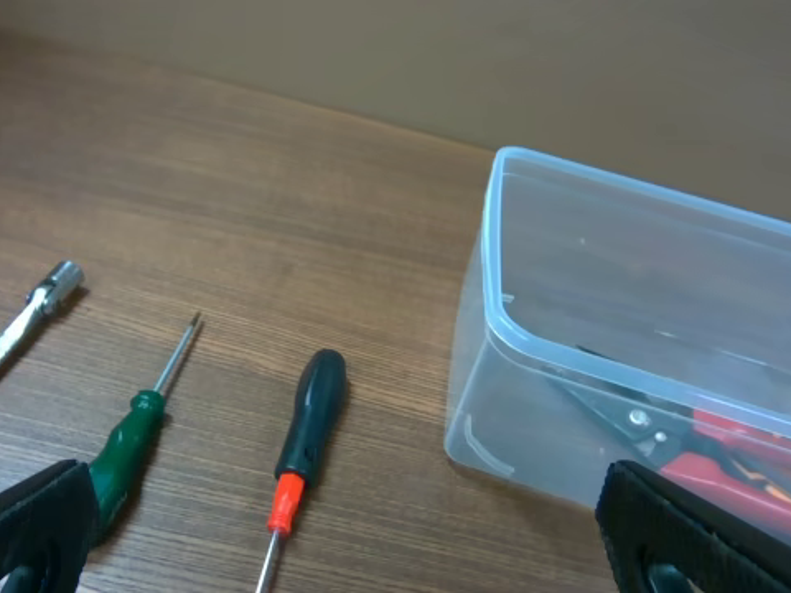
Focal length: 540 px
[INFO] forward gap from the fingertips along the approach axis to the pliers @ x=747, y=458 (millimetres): 84
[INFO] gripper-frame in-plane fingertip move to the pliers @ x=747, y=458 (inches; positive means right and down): [6.0, 2.8]
